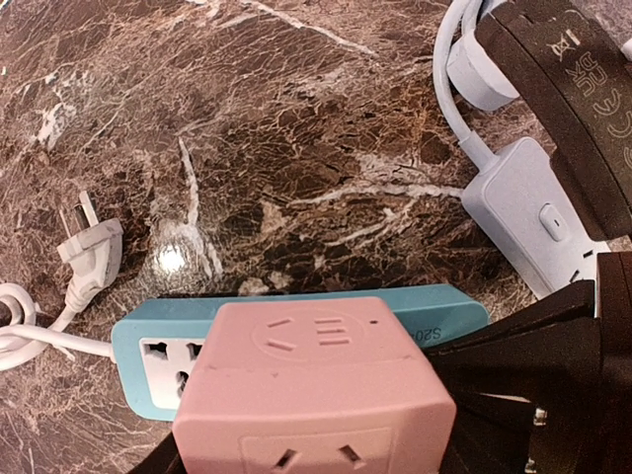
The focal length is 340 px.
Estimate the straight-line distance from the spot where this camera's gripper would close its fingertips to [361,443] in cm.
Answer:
3.7

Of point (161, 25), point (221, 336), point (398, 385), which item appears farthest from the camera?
point (161, 25)

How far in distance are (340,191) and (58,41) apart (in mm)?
208

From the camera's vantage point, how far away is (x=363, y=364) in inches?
2.92

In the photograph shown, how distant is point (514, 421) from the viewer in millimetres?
66

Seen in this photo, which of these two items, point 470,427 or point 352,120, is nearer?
point 470,427

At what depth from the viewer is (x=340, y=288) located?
0.157m

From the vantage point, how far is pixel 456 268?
0.511 ft

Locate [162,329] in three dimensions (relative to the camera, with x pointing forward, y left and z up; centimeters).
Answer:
(11.9, 5.6, -3.5)

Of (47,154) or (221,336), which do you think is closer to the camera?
(221,336)

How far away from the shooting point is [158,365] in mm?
122

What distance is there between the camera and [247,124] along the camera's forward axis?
0.508ft

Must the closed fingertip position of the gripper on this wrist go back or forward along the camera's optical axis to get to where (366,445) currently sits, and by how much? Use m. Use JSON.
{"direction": "back", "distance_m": 0.033}

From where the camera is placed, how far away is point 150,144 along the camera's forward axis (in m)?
0.156

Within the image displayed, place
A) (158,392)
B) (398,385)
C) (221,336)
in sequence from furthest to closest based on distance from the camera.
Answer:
(158,392)
(221,336)
(398,385)

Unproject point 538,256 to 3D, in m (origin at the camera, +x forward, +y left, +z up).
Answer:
(0.127, -0.104, -0.008)

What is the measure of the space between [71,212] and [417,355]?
0.604ft

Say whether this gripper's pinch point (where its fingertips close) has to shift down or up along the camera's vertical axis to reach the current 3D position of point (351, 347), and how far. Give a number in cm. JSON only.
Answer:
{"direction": "up", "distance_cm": 2.7}

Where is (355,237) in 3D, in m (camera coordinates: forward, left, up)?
(0.156, -0.022, 0.000)

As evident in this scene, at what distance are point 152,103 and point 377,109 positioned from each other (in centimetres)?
11.5

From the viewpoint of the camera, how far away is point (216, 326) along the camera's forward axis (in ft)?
0.306

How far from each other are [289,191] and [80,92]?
0.140 metres

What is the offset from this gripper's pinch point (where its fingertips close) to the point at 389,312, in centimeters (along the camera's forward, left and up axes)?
(1.0, -2.3, 3.1)

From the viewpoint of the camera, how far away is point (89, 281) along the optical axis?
0.453ft

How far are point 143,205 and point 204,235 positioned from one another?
1.45 inches

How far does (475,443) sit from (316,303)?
0.216ft

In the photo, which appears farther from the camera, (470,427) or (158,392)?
(158,392)
